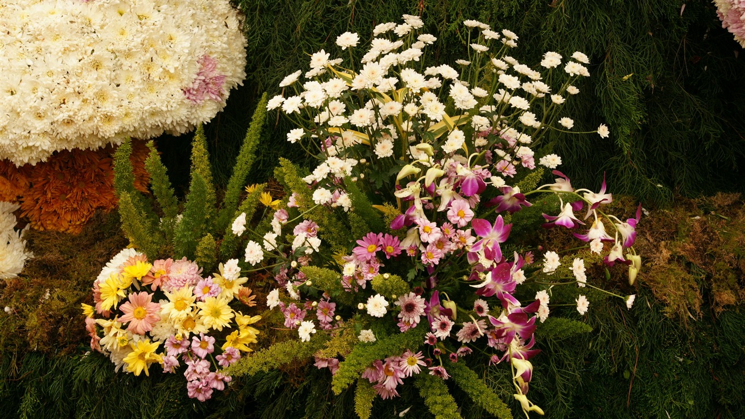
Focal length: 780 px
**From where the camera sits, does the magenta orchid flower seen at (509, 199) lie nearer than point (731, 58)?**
Yes

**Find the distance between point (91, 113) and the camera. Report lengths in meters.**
1.268 meters

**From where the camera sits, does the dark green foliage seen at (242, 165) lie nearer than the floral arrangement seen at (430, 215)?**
No

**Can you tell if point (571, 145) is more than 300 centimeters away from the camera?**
No

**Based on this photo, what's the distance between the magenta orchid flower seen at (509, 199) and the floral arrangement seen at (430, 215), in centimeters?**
11.5 centimeters

